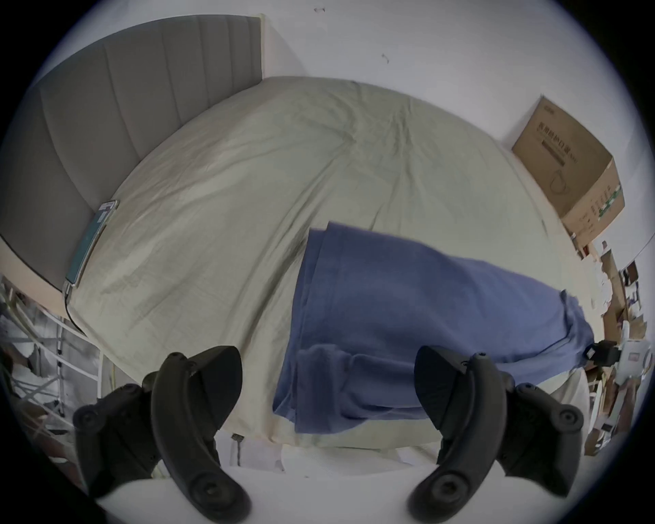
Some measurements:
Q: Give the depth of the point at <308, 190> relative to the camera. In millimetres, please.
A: 224 millimetres
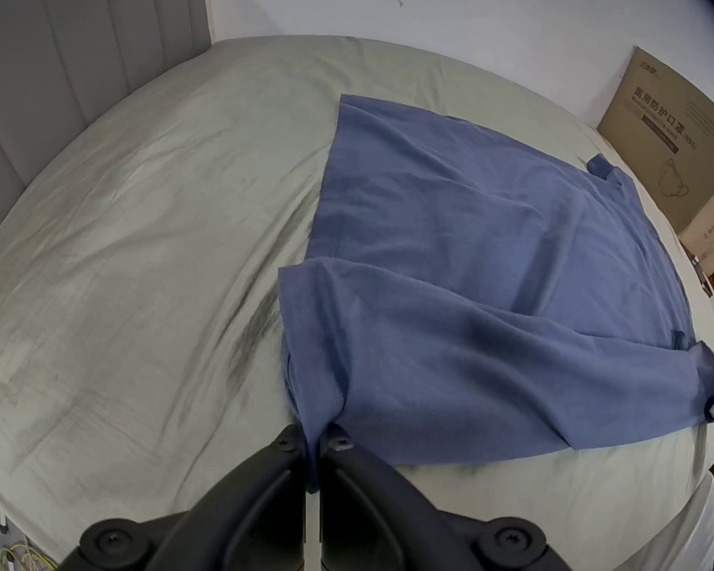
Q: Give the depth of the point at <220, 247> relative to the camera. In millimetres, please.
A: 167 millimetres
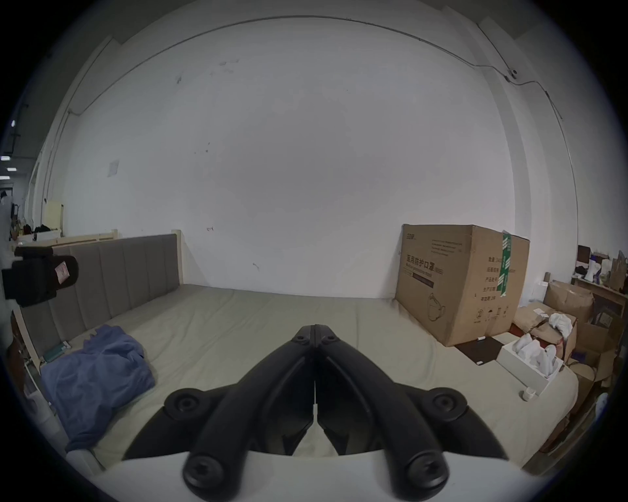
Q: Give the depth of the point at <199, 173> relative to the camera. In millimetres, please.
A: 1044 millimetres
